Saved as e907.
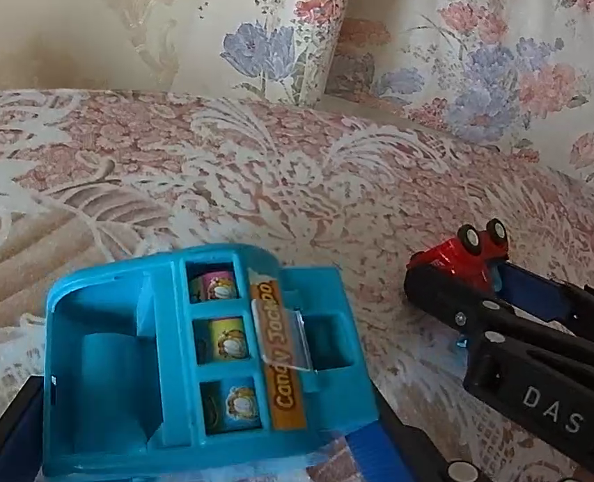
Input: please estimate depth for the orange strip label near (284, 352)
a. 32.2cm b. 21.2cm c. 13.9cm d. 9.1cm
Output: d.
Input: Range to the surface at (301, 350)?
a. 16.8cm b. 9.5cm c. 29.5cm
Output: b.
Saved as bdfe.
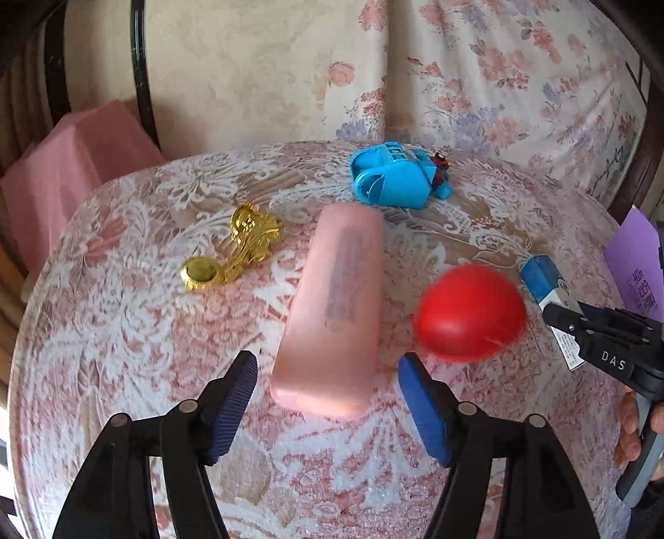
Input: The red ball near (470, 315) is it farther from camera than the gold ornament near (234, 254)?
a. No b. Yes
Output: a.
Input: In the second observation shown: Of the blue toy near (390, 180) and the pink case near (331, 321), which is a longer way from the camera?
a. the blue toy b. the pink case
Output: a.
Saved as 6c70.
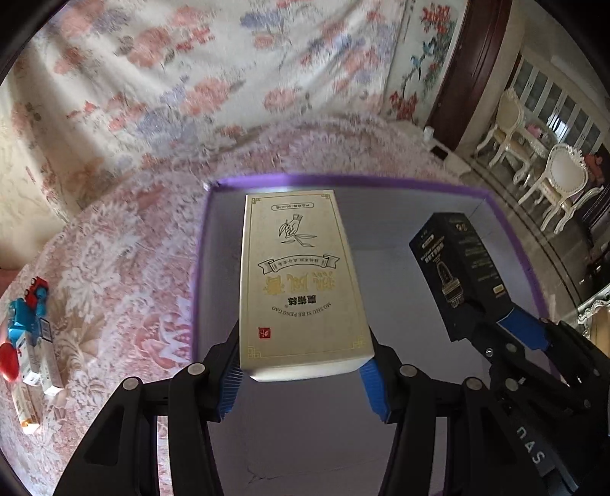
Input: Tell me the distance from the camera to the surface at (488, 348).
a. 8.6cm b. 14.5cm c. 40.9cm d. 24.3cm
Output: a.
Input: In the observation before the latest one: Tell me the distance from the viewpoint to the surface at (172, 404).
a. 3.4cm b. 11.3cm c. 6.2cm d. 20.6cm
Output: b.
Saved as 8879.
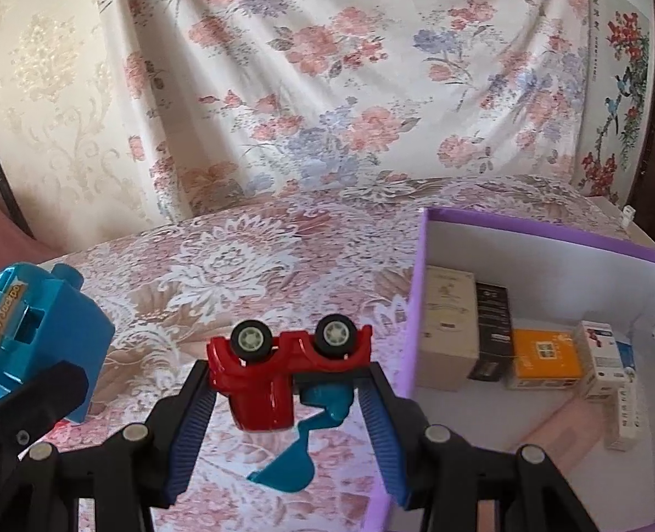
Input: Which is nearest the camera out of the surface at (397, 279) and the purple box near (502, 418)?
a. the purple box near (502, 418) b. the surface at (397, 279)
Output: a.
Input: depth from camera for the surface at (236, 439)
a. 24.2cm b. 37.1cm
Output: a.
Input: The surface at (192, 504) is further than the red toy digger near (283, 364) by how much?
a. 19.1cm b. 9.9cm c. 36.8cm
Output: b.
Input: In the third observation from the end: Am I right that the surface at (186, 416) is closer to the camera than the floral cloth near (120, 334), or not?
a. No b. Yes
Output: b.
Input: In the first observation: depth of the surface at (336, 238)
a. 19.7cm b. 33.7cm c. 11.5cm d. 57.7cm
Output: a.
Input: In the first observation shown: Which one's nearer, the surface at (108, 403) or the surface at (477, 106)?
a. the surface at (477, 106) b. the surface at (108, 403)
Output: b.
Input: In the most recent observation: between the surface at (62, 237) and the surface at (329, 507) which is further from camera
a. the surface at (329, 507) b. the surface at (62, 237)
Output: b.
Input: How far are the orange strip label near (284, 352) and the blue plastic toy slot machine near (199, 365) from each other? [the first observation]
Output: 1.9cm.
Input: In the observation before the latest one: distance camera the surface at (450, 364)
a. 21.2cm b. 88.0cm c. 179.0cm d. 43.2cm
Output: a.
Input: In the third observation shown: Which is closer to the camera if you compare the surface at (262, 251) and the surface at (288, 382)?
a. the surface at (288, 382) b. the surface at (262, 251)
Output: b.
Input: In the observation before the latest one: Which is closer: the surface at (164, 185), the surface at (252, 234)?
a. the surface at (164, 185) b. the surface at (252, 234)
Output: b.
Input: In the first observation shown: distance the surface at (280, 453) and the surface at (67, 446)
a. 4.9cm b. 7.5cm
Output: a.
